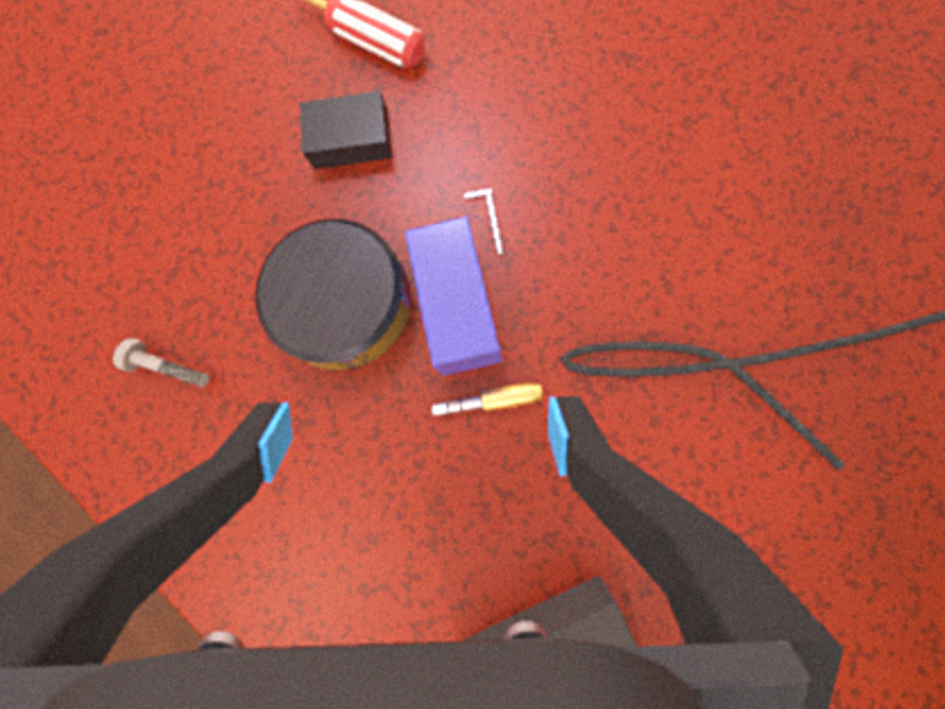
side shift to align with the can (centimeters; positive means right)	-6
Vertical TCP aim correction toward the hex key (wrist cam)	up
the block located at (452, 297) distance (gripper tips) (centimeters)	17
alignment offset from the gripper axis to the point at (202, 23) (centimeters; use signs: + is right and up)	-17, 13
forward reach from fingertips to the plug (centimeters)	17
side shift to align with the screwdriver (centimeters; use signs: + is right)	-5
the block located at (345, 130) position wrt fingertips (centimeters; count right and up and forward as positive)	-6, 6, 25
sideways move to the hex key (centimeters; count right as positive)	3
